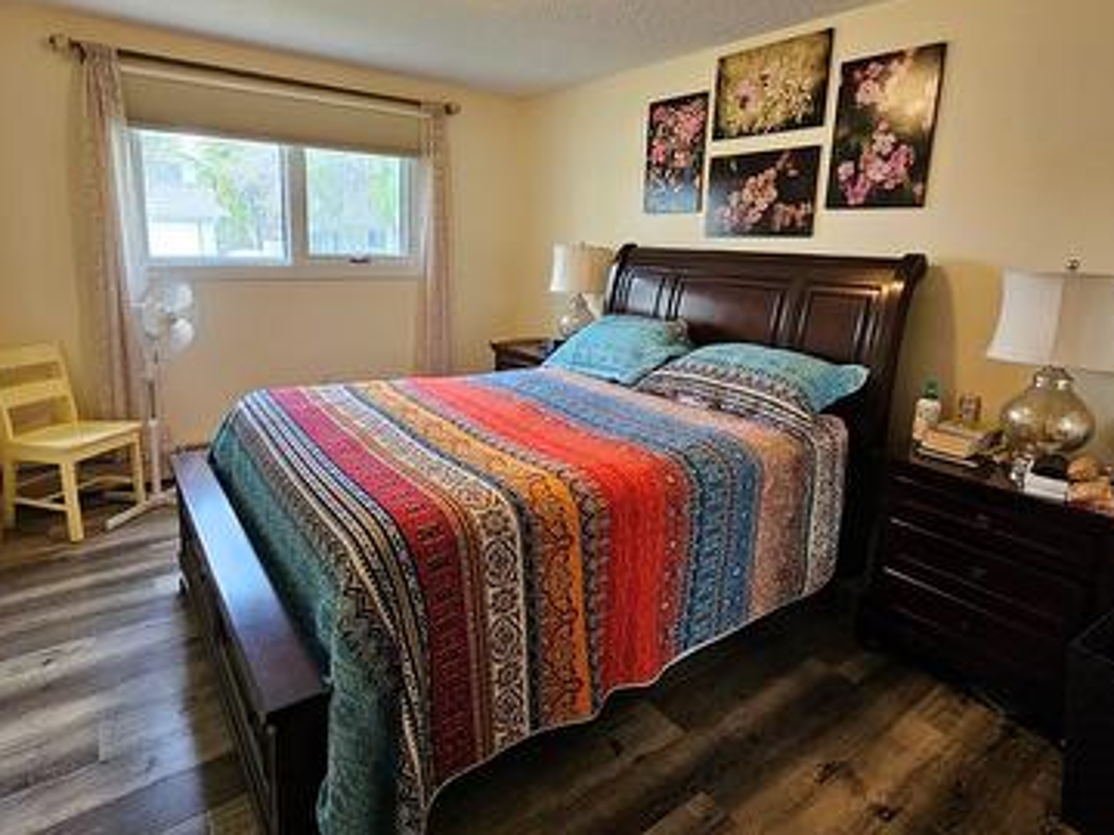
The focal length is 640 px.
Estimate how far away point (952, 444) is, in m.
2.17
